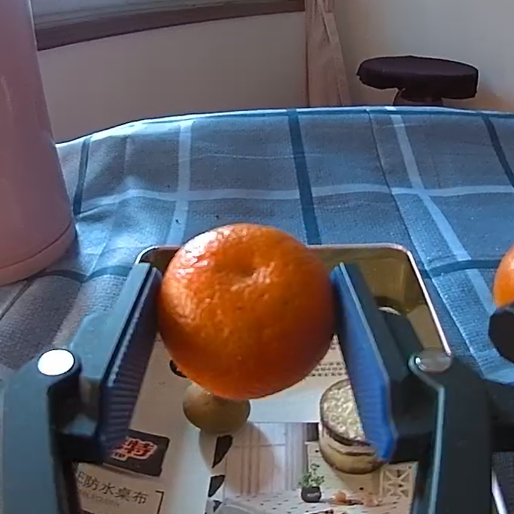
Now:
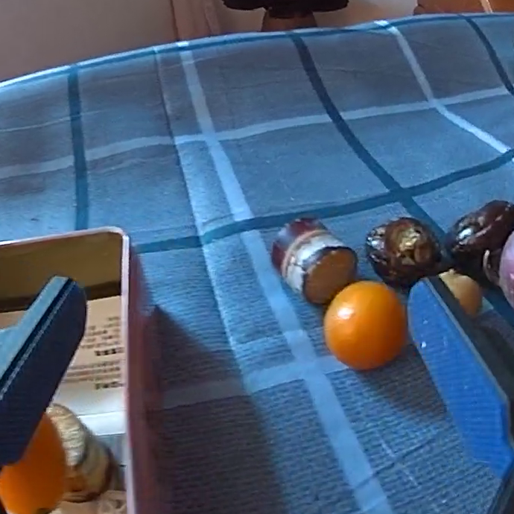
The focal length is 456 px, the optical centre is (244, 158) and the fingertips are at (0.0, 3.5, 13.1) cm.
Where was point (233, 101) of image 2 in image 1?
[437, 164]
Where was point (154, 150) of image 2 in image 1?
[374, 196]
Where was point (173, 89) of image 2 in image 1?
[385, 147]
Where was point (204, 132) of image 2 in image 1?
[415, 187]
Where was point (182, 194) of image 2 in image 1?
[405, 235]
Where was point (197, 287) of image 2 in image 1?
[436, 308]
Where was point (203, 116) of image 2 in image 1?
[413, 173]
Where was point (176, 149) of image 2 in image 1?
[394, 198]
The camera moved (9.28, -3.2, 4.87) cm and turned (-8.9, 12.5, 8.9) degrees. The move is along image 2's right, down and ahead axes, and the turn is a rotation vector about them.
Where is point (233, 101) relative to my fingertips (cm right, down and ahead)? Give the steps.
In image 1: (437, 164)
Lens distortion: too large to triangulate
Depth: about 37.1 cm
Right of the camera = (x - centre x) * depth / focal length = (233 - 244) * 37.1 / 456 = -0.9 cm
Down from the camera = (y - centre y) * depth / focal length = (101 - 158) * 37.1 / 456 = -4.6 cm
Offset = (right, down, depth) - fingertips = (-0.9, -4.6, 37.1) - (0.0, 3.5, 13.1) = (-0.9, -8.1, 24.0) cm
If I closed now, would that point be between the fingertips? no
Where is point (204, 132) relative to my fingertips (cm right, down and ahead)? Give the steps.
In image 1: (415, 187)
Lens distortion: too large to triangulate
Depth: about 35.4 cm
Right of the camera = (x - centre x) * depth / focal length = (204 - 244) * 35.4 / 456 = -3.1 cm
Down from the camera = (y - centre y) * depth / focal length = (132 - 158) * 35.4 / 456 = -2.0 cm
Offset = (right, down, depth) - fingertips = (-3.1, -2.0, 35.4) - (0.0, 3.5, 13.1) = (-3.1, -5.5, 22.3) cm
If I closed now, would that point be between the fingertips? no
